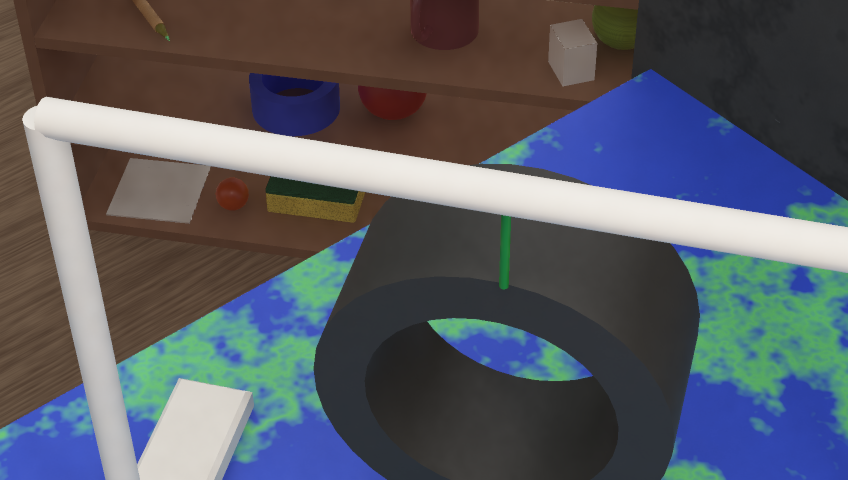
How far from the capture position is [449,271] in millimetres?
448

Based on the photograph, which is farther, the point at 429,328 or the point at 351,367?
the point at 429,328

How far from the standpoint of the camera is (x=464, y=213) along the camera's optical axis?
1.525 feet

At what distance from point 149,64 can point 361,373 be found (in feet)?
5.302

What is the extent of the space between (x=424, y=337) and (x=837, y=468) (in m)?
0.186

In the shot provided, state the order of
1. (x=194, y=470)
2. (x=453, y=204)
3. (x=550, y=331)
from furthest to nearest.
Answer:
(x=194, y=470), (x=550, y=331), (x=453, y=204)

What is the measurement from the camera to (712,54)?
75.1cm

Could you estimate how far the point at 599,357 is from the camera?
451 mm

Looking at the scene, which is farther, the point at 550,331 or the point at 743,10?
the point at 743,10

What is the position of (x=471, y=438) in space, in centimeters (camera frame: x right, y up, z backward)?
(1.5, -6.3, -51.9)

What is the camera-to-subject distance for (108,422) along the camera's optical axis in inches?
20.59

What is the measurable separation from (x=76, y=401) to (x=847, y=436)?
29.8 cm

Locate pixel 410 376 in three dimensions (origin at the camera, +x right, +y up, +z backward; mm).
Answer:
(-4, -43, -518)

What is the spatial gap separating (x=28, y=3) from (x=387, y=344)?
4.663 ft

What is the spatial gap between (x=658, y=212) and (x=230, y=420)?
262 mm

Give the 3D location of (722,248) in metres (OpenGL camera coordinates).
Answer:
(0.074, -0.002, -0.406)

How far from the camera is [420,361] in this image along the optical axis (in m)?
0.525

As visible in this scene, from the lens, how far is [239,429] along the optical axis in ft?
2.049

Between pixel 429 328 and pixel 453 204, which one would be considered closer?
pixel 453 204

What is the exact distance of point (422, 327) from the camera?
20.86 inches

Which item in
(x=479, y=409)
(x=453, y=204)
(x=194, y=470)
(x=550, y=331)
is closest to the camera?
(x=453, y=204)

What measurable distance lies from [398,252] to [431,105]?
5.013ft

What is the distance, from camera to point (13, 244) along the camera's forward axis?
2.040 m
